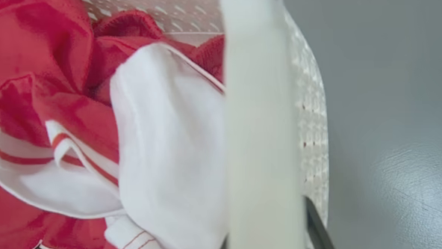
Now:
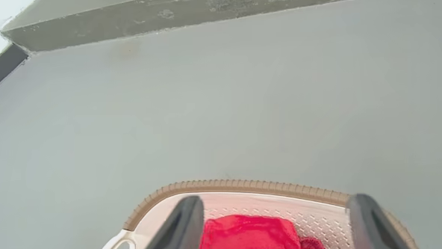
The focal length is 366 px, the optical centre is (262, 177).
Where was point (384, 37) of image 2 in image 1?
out of view
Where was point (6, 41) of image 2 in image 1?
out of view
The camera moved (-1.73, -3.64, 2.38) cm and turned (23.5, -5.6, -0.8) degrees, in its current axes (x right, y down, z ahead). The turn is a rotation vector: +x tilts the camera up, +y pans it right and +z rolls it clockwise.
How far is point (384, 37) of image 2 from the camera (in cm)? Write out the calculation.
Same point in image 1: out of view, so can't triangulate
Estimated depth ≈ 49.8 cm
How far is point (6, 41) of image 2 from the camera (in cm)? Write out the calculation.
Same point in image 1: out of view, so can't triangulate
Estimated depth ≈ 82.4 cm
